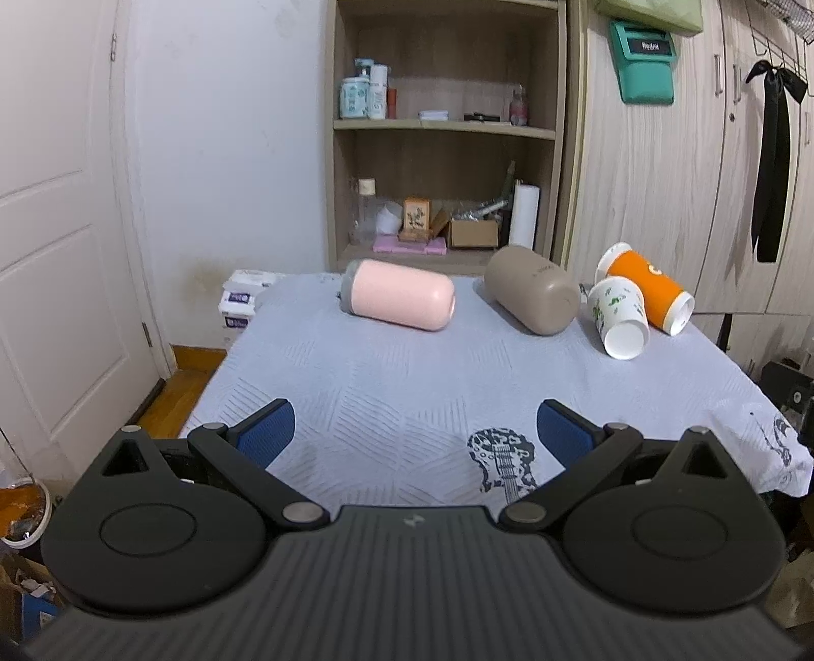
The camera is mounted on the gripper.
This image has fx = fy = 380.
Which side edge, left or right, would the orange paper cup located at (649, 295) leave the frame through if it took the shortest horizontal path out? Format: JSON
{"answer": "right"}
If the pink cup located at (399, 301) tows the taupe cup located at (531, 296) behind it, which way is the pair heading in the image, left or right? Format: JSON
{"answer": "left"}
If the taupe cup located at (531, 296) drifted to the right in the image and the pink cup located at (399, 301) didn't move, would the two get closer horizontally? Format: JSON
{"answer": "no"}
